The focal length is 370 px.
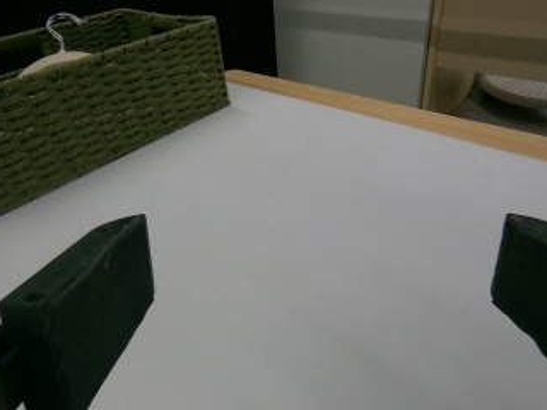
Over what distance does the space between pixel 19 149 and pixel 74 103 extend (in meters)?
0.073

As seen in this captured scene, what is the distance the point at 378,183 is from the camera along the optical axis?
1.201ft

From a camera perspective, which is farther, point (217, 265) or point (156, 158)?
point (156, 158)

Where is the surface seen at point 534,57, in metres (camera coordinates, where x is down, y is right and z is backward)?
(-0.485, 0.855, -1.174)

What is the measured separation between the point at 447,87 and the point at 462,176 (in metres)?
1.437

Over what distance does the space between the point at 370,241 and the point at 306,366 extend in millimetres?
119

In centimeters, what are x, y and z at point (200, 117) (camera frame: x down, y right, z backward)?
(-12.5, -10.2, -53.2)

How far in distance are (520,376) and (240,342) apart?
0.168m

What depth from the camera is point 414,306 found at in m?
0.251

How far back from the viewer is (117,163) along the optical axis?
0.462m

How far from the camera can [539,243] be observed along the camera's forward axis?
0.245 ft

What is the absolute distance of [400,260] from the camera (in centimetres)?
28.4

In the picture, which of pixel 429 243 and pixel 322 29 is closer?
pixel 429 243

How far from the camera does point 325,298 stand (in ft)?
0.872

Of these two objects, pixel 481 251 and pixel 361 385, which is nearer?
pixel 361 385

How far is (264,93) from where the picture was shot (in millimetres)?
586

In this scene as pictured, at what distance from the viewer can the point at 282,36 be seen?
5.699ft

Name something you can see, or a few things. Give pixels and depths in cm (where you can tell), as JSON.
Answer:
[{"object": "basket", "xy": [70, 110], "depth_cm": 41.1}, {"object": "hanger", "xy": [55, 55]}]
